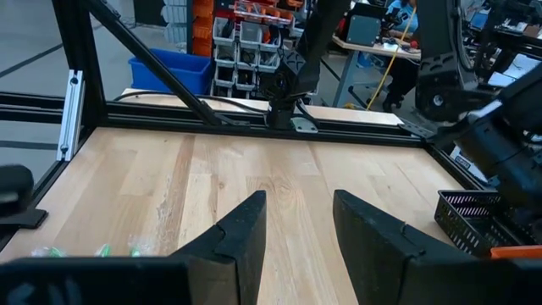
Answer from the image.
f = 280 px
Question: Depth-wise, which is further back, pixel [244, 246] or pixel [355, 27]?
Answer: pixel [355, 27]

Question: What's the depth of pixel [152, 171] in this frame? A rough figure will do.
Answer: approx. 442 mm

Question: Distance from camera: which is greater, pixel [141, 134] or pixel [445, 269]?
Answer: pixel [141, 134]

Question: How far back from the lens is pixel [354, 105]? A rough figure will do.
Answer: approx. 2908 mm

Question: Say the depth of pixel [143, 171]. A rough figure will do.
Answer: approx. 438 mm

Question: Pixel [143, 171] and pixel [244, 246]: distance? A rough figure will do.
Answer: approx. 425 mm

